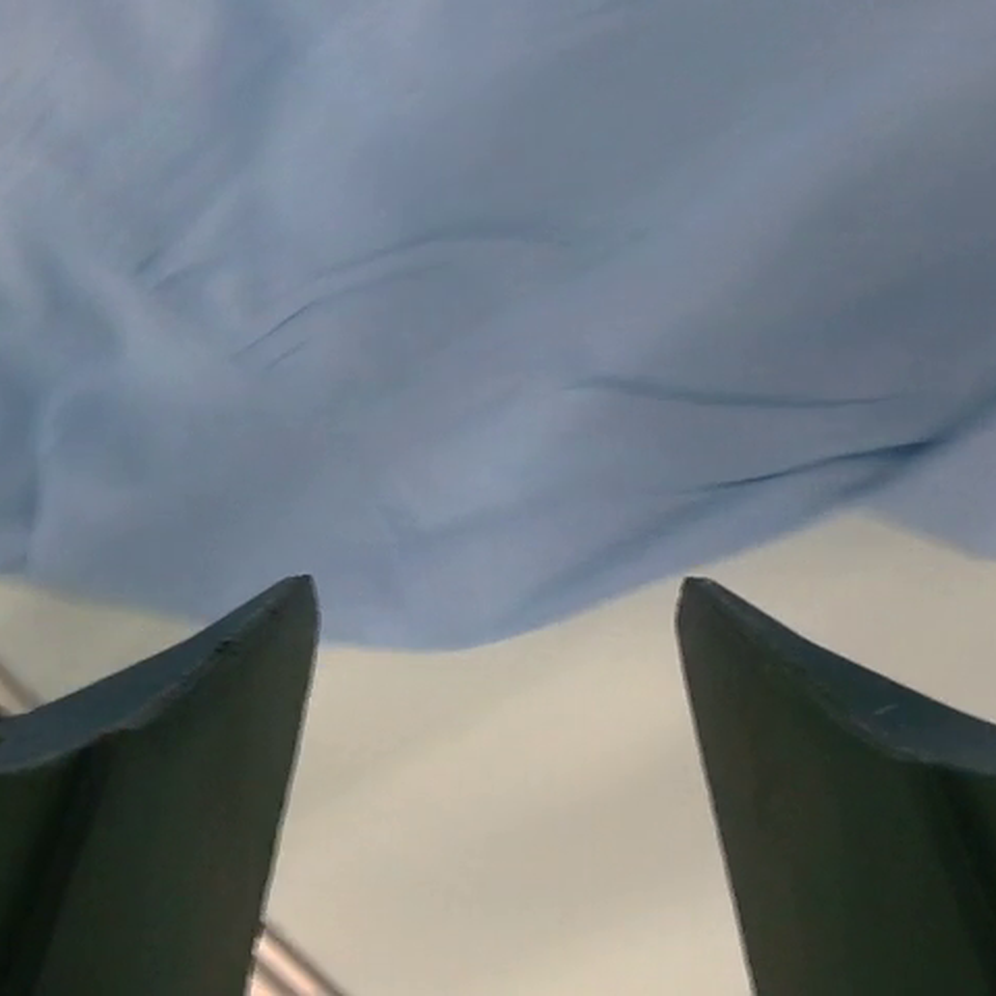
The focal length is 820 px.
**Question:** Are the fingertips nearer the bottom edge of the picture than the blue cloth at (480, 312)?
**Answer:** Yes.

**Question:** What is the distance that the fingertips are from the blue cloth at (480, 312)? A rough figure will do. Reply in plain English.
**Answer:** The blue cloth is located 0.13 m from the end effector's fingertips.

